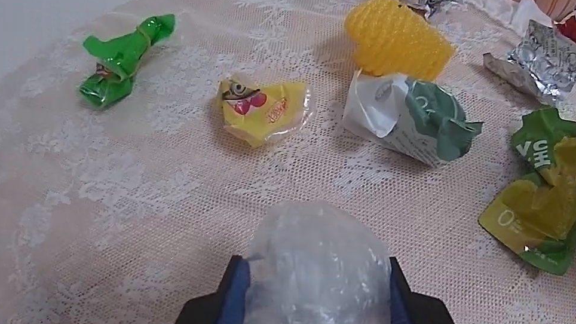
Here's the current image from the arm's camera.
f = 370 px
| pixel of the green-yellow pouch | (x=546, y=188) |
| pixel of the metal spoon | Not visible |
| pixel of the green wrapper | (x=125, y=59) |
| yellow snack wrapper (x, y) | (x=262, y=107) |
